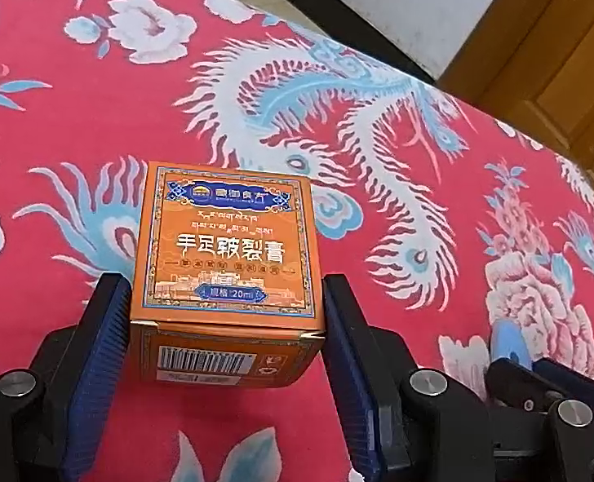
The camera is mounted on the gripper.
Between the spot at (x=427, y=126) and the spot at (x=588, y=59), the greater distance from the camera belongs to the spot at (x=588, y=59).
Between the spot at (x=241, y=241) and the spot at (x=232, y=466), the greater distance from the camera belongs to the spot at (x=232, y=466).
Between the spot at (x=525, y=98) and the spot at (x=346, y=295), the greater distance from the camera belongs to the spot at (x=525, y=98).
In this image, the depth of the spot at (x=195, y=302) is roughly 4 inches.
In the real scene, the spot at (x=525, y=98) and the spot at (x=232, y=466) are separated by 64 inches, point to point.
